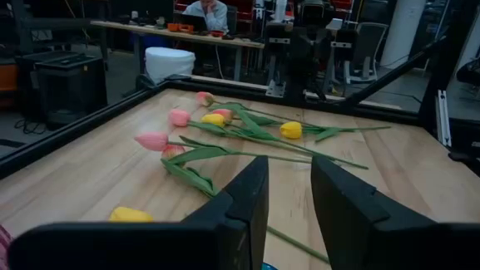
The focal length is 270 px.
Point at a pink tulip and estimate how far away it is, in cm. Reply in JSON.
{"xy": [152, 140], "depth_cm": 42.4}
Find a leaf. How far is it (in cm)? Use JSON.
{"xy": [331, 131], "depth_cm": 60.9}
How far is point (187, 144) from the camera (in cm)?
47.4
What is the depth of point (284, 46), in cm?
58.1
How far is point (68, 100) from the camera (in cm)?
210.0
